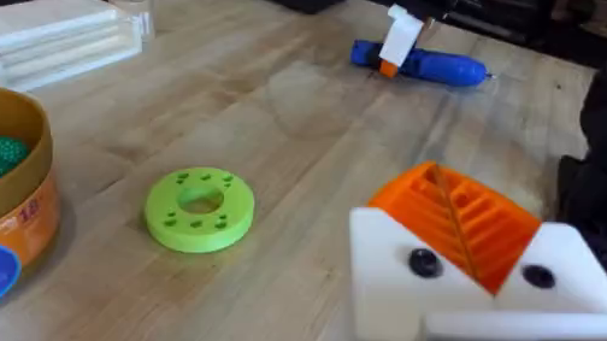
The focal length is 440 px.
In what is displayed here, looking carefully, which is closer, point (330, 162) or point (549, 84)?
point (330, 162)

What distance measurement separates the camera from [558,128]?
1.953 feet

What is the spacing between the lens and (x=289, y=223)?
1.286 ft

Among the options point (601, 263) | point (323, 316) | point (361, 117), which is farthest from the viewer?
point (361, 117)

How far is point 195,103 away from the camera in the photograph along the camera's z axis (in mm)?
530

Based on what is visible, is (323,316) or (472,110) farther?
(472,110)

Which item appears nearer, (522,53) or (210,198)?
(210,198)

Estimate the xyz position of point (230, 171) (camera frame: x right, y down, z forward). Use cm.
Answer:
(-7.1, 0.1, 43.7)

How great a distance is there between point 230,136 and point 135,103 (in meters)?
0.125

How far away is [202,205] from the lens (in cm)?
38.9

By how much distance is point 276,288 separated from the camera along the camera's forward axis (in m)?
0.337

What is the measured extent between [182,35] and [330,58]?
0.229 meters

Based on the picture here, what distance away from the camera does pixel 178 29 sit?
27.28 inches

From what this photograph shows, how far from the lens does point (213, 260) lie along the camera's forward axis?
13.81 inches

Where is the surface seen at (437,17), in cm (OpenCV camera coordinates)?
(17.7, -20.1, 56.3)

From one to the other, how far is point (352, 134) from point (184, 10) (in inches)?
16.56

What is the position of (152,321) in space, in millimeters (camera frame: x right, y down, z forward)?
(-102, 102, 306)

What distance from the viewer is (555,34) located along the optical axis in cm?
162.5

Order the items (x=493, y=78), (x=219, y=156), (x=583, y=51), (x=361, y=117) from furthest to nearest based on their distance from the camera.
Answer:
(x=583, y=51)
(x=493, y=78)
(x=361, y=117)
(x=219, y=156)

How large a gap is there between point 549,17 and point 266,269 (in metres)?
1.715

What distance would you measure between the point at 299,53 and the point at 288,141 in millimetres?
241

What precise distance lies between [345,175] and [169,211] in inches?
7.14

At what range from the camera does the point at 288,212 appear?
0.403 metres
